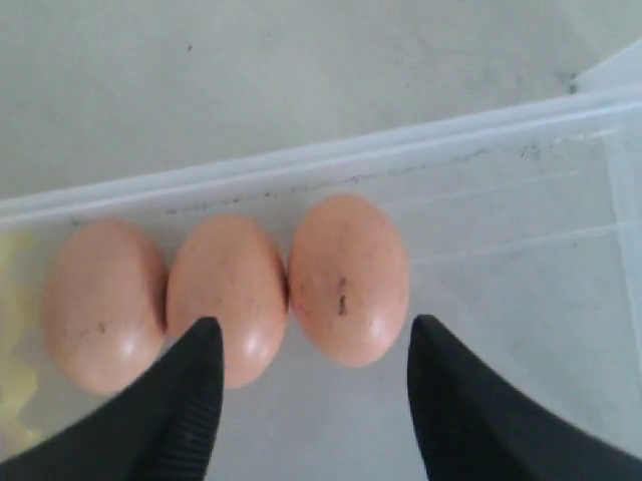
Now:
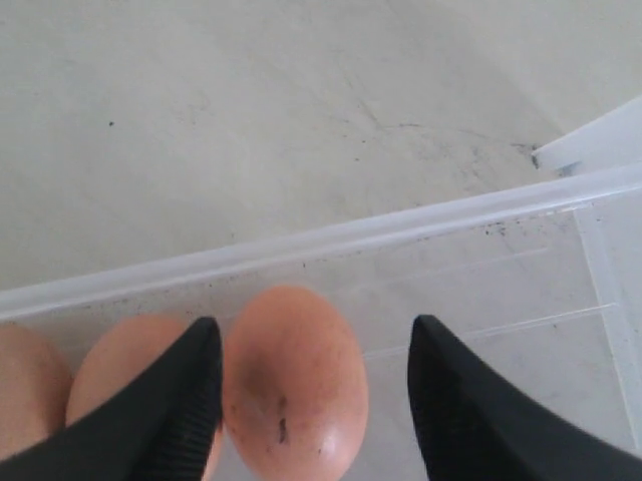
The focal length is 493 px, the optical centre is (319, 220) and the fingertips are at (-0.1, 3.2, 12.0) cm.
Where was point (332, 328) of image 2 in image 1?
[382, 229]
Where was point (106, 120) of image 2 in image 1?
[185, 44]
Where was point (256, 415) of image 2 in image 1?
[320, 292]
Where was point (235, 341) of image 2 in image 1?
[303, 232]
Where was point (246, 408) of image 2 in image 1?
[312, 286]
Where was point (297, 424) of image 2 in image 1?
[354, 301]
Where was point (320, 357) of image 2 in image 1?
[373, 250]
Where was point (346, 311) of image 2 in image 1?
[394, 219]
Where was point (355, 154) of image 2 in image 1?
[407, 80]
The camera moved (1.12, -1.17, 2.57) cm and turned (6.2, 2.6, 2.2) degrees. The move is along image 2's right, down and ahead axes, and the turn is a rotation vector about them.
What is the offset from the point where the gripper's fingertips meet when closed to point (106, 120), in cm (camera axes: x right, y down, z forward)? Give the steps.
Same point in image 1: (185, 44)
Lens distortion: small
Without the rotation = (185, 44) rotated by (-6.2, -2.6, -2.2) degrees = (160, 106)
Disparity in x = 160 − 106 = 54 px
Pixels from centre = 160 − 319 = -159 px
Depth = (focal length × move right − pixels from centre × move ahead) / disparity = (493 × 1.12 − (-159) × 2.57) / 54 = (552.16 − (-408.63)) / 54 = 960.79 / 54 = 17.8 cm
Right of the camera = (x − centre x) × depth / focal length = (106 − 319) × 17.8 / 493 = -7.7 cm
Down from the camera = (y − centre y) × depth / focal length = (120 − 220) × 17.8 / 493 = -3.6 cm
Offset = (right, down, depth) − fingertips = (-7.7, -3.6, 17.8) − (-0.1, 3.2, 12.0) = (-7.6, -6.8, 5.8) cm
Would closing now pinch that exact spot? no
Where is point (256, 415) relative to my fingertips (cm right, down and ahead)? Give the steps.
Same point in image 1: (320, 292)
Lens distortion: small
Without the rotation = (320, 292) rotated by (-6.2, -2.6, -2.2) degrees = (301, 348)
Disparity in y = 348 − 415 = -67 px
Pixels from centre = 348 − 220 = 128 px
Depth = (focal length × move down − pixels from centre × move ahead) / disparity = (493 × (-1.17) − 128 × 2.57) / (-67) = (-576.81 − 328.96) / (-67) = -905.77 / (-67) = 13.5 cm
Right of the camera = (x − centre x) × depth / focal length = (256 − 319) × 13.5 / 493 = -1.7 cm
Down from the camera = (y − centre y) × depth / focal length = (415 − 220) × 13.5 / 493 = 5.3 cm
Offset = (right, down, depth) − fingertips = (-1.7, 5.3, 13.5) − (-0.1, 3.2, 12.0) = (-1.6, 2.1, 1.5) cm
Would closing now pinch that exact spot? no
